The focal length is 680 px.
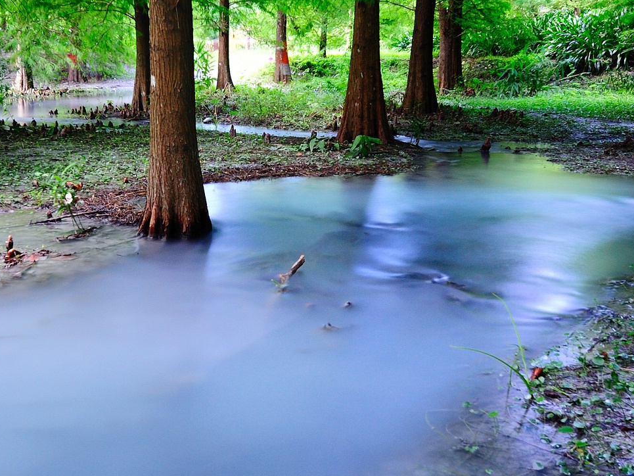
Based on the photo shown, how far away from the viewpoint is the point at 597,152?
15.4 metres

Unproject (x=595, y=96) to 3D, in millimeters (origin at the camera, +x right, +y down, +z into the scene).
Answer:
(9997, -5202, 26036)

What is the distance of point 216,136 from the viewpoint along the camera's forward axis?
56.4 feet

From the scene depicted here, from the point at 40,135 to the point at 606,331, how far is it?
13.7 m

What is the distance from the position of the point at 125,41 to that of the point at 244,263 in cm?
2166

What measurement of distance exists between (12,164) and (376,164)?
6.85m

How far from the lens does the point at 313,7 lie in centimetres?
1703

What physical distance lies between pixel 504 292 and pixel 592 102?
63.3 ft

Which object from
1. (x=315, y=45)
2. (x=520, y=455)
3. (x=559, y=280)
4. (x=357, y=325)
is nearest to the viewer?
(x=520, y=455)

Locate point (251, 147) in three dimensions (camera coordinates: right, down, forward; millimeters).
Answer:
(-1490, -2036, 15120)

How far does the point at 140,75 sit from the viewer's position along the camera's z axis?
840 inches

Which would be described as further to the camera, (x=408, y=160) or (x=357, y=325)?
(x=408, y=160)

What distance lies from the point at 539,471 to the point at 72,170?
32.1 feet

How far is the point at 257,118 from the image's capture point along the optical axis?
20.9 metres

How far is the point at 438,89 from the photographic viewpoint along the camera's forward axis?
27.0 metres

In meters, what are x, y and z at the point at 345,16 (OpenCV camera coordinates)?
(1.25, -10.18, 31.12)

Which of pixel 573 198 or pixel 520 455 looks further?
pixel 573 198

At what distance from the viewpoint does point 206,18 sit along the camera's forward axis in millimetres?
18693

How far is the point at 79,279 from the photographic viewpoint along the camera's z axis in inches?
274

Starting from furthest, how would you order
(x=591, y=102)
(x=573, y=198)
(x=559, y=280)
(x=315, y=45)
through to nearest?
(x=315, y=45), (x=591, y=102), (x=573, y=198), (x=559, y=280)

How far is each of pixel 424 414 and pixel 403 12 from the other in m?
25.5

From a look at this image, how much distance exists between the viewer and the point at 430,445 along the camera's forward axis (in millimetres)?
4413

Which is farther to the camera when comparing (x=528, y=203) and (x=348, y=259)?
(x=528, y=203)
